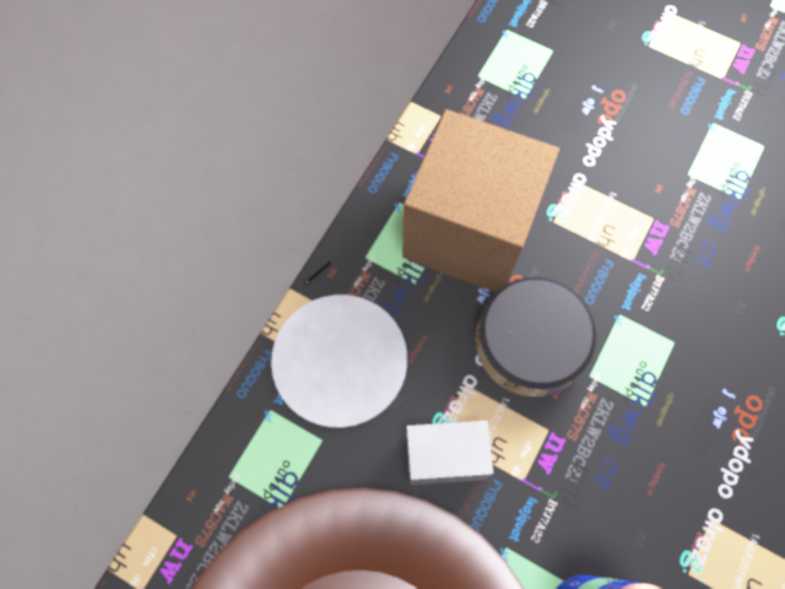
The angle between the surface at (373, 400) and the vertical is 90 deg.
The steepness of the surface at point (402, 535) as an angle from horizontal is 9 deg.
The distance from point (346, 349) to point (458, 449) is 0.12 meters.
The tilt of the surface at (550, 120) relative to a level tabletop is 0 deg.
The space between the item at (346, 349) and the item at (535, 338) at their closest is 0.05 meters.
